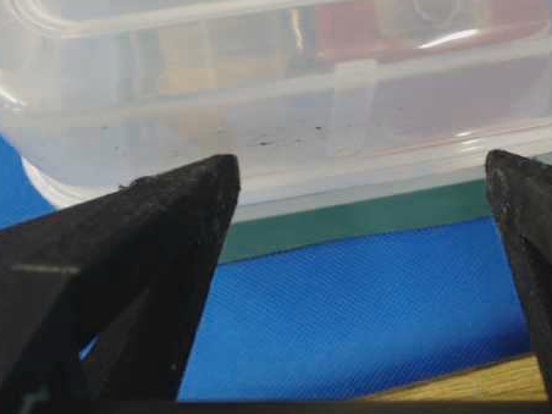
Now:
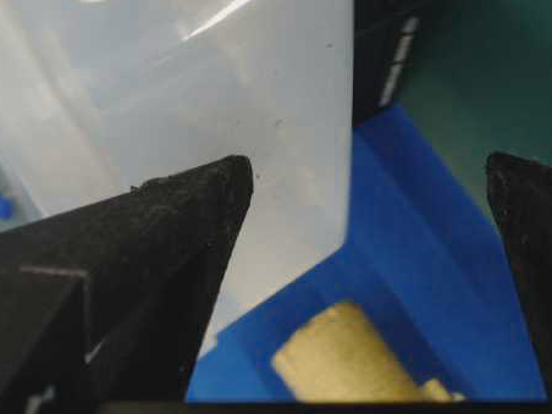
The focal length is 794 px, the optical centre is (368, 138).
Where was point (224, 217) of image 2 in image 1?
on the gripper
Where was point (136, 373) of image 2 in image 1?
on the gripper
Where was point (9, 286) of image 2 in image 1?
on the gripper
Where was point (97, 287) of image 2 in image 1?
on the gripper
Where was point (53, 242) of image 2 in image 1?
on the gripper
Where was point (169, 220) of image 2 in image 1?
on the gripper
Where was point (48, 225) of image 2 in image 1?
on the gripper
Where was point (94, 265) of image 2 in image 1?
on the gripper
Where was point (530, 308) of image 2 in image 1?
on the gripper
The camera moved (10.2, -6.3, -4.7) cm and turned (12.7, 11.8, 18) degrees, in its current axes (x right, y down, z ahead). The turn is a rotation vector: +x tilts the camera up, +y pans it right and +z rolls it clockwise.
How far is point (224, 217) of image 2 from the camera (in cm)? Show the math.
Same point in image 1: it moves with the camera, so can't triangulate
Depth by eye ≈ 14.7 cm
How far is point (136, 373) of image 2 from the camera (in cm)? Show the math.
Same point in image 1: it moves with the camera, so can't triangulate
Depth by eye ≈ 11.7 cm
